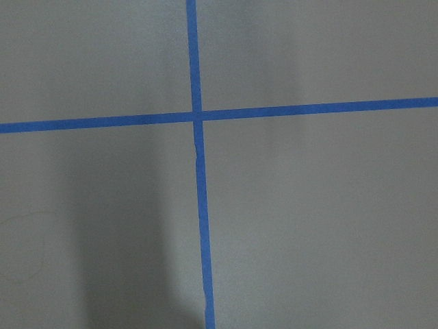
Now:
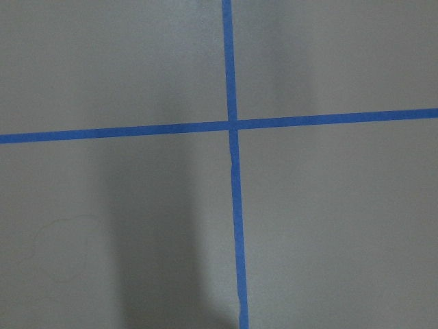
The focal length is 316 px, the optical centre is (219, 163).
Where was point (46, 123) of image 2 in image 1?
[0, 114]
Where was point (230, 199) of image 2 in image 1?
[195, 192]
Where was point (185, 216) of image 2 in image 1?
[148, 211]
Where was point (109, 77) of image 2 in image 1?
[67, 65]
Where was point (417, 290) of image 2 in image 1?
[382, 281]
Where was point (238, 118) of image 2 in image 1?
[203, 109]
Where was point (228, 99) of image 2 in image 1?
[192, 89]
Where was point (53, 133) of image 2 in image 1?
[8, 124]
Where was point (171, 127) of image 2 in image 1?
[133, 118]
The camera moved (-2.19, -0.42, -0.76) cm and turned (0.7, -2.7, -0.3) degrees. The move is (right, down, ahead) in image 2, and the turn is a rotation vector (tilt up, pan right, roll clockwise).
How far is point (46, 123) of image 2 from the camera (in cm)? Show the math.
Match in image 1: (0, 114)
Lens distortion: small
Without the rotation = (0, 114) rotated by (-0.7, 2.7, 0.3) degrees = (22, 118)
Disparity in x = 22 - 46 = -24 px
Pixels from centre = 22 - 219 = -197 px
Depth = (focal length * move right - pixels from centre * move ahead) / disparity = (316 * (-2.19) - (-197) * (-0.76)) / (-24) = (-692.04 - 149.72) / (-24) = -841.76 / (-24) = 35.1 cm
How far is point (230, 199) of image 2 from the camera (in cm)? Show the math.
Match in image 1: (195, 192)
Lens distortion: small
Without the rotation = (195, 192) rotated by (-0.7, 2.7, 0.3) degrees = (210, 196)
Disparity in x = 210 - 230 = -20 px
Pixels from centre = 210 - 219 = -9 px
Depth = (focal length * move right - pixels from centre * move ahead) / disparity = (316 * (-2.19) - (-9) * (-0.76)) / (-20) = (-692.04 - 6.84) / (-20) = -698.88 / (-20) = 34.9 cm
